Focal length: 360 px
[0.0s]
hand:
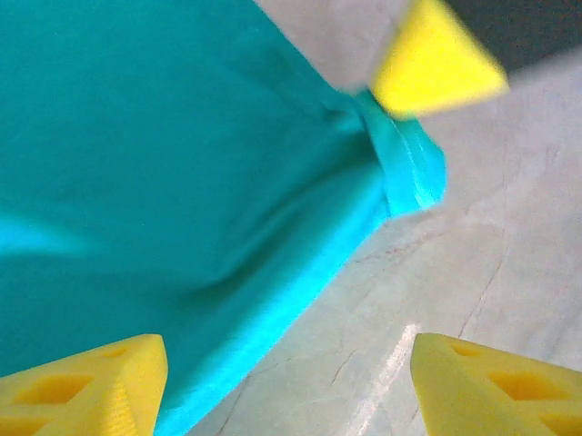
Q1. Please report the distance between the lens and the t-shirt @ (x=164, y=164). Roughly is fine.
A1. 160 millimeters.

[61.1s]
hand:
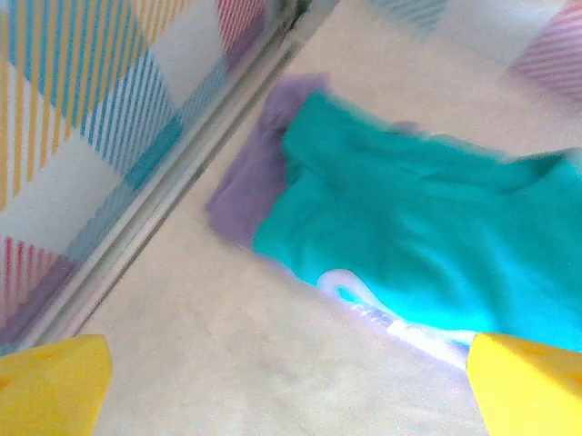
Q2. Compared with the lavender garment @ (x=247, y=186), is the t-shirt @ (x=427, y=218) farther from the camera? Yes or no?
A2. No.

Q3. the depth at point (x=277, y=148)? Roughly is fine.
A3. 291 millimeters.

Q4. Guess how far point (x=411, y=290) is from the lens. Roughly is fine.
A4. 221 millimeters.

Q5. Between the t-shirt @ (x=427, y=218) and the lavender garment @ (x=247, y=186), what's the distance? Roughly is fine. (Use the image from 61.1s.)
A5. 135 millimeters.

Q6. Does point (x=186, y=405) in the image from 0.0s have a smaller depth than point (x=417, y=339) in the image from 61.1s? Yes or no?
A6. Yes.

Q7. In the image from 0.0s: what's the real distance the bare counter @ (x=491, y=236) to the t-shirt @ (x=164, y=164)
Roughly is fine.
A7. 176 millimeters.

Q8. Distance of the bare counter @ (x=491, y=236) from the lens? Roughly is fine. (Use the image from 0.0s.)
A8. 196 millimeters.

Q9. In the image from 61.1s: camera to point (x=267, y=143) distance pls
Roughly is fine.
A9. 294 millimeters.

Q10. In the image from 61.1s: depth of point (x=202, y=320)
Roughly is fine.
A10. 287 millimeters.

